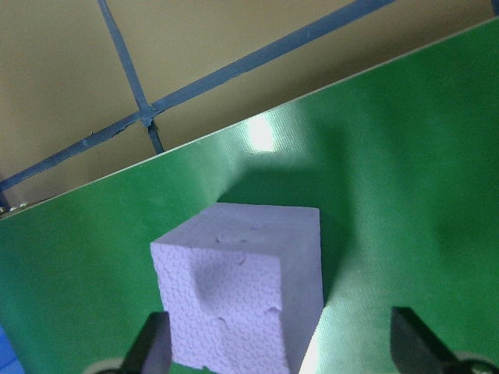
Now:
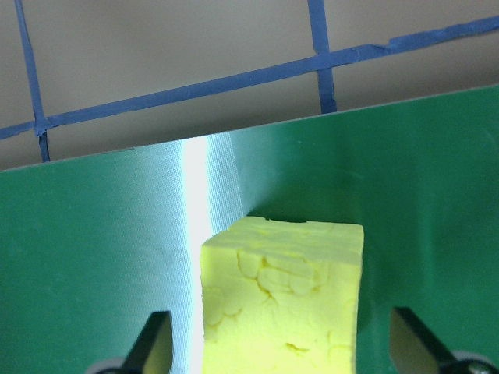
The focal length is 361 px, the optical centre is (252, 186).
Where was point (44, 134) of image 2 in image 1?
[152, 122]
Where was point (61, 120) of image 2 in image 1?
[166, 103]
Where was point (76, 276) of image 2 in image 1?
hidden
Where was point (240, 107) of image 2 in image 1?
[376, 36]
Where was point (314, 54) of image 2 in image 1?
out of view
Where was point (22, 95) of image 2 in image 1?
[120, 87]
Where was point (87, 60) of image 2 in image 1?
[182, 29]
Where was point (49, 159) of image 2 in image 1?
[162, 147]
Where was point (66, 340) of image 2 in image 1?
hidden
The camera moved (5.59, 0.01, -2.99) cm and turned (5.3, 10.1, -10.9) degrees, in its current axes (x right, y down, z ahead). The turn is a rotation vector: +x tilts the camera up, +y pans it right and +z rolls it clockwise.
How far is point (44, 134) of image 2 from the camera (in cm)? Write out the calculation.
In image 1: (152, 122)
Lens distortion: small
With the camera's turn undone = (152, 122) rotated by (-5.3, -10.1, 10.9) degrees = (94, 128)
Disparity in x = 94 - 44 = 50 px
Pixels from centre = 94 - 252 = -158 px
Depth = (focal length · move right - pixels from centre · move ahead) / disparity = (361 · 5.59 - (-158) · (-2.99)) / 50 = (2017.99 - 472.42) / 50 = 1545.57 / 50 = 30.9 cm
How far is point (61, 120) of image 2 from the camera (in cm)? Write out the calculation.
In image 1: (166, 103)
Lens distortion: small
With the camera's turn undone = (166, 103) rotated by (-5.3, -10.1, 10.9) degrees = (113, 112)
Disparity in x = 113 - 61 = 52 px
Pixels from centre = 113 - 252 = -139 px
Depth = (focal length · move right - pixels from centre · move ahead) / disparity = (361 · 5.59 - (-139) · (-2.99)) / 52 = (2017.99 - 415.61) / 52 = 1602.38 / 52 = 30.8 cm
